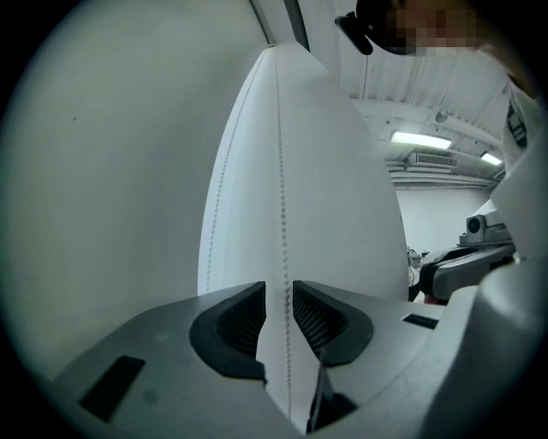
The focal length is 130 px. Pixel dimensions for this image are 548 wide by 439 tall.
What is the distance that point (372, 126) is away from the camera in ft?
4.30

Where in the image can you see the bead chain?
[282,172]
